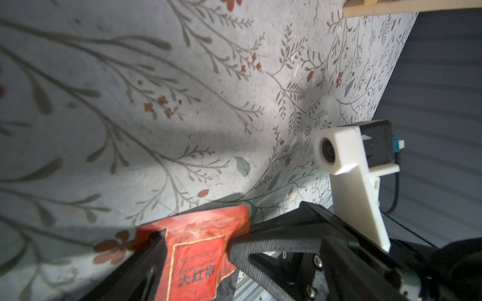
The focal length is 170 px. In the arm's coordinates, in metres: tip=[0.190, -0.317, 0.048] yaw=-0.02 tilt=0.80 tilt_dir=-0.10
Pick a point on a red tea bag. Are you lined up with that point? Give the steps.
Red tea bag: pixel (199, 232)
Where the gripper would land if lowered vertically: (207, 212)
Error right in the image ≈ -0.008 m
Error up in the image ≈ -0.011 m
Image right, in the arm's axes = (cos(yaw), sin(yaw)) = (cos(-0.02), sin(-0.02)) = (1.000, -0.020)
Image up, in the arm's axes = (-sin(yaw), cos(yaw)) = (0.020, 1.000)
Move = error right × image right + error up × image up = -0.008 × (1.000, -0.020) + (-0.011) × (0.020, 1.000) = (-0.008, -0.011) m
New position = tip + move = (0.190, -0.317) + (-0.008, -0.011) = (0.182, -0.328) m
Distance to move = √((-0.008)² + (-0.011)²) = 0.014 m
Lined up (within 0.02 m)? 0.014 < 0.02, so yes
